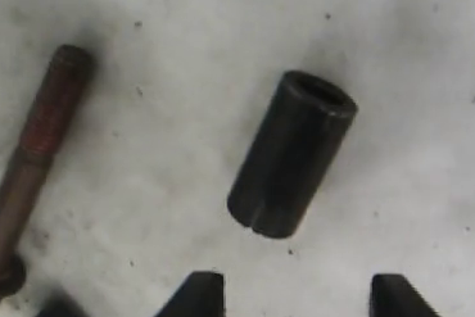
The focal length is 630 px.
**Which of these is closer to the viewer: the black sleeve located at (293, 154) or the loose rusty bolt located at (17, 176)?**
black sleeve

**What's the real length of the black sleeve located at (293, 154), longest dimension (centimetres)?**
3.7

**What would you say the width of the black sleeve located at (293, 154) is (centimetres)?**
1.7

